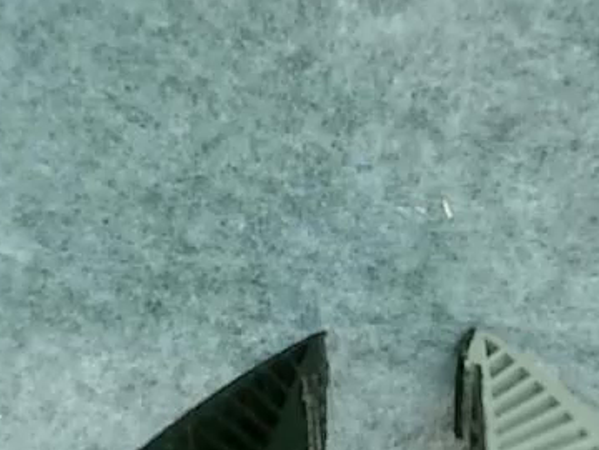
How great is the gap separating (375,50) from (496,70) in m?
0.017

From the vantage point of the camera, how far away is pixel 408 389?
4.65 inches

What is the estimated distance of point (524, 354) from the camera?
0.374ft

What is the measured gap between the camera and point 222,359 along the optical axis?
0.119m

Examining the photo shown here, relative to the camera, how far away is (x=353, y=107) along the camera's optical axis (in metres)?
0.108

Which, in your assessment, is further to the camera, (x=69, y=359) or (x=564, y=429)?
(x=69, y=359)

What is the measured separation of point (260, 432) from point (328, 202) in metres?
0.034

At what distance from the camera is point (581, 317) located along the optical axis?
11.3cm

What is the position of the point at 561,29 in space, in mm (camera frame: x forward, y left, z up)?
(104, -36, 27)

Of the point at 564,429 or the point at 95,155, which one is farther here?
the point at 95,155

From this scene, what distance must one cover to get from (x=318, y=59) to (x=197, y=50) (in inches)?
0.68

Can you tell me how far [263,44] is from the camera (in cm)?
10.7

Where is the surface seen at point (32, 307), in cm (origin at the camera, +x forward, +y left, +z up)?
(11.9, 4.1, -1.3)

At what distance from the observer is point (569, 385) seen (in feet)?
0.378

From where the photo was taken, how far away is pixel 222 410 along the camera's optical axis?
3.97 inches

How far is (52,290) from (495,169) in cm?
7.0

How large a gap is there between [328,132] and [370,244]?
18 millimetres

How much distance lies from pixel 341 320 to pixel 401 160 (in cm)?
2.7

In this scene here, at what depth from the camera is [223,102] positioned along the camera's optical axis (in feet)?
0.360

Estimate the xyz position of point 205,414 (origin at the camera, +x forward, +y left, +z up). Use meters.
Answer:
(0.100, 0.012, -0.025)
